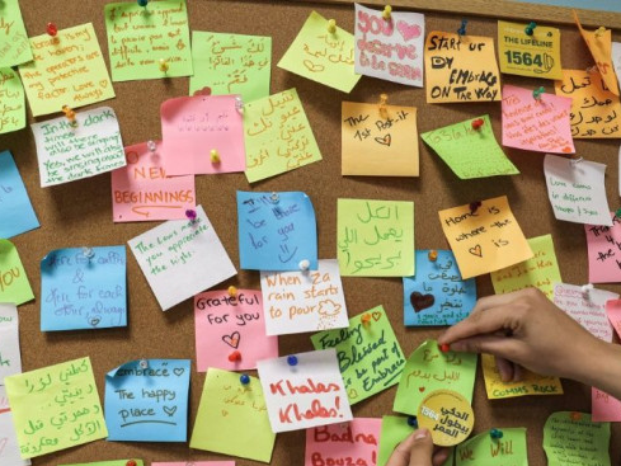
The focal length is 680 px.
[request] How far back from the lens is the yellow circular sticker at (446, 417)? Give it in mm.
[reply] 627 millimetres.
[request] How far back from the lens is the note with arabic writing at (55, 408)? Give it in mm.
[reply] 578 millimetres.
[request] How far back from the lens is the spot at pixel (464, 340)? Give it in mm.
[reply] 617 millimetres.
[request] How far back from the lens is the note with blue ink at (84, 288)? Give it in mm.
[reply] 581 millimetres.
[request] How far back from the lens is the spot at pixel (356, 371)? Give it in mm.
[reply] 618 millimetres.
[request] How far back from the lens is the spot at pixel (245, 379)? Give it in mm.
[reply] 596 millimetres.
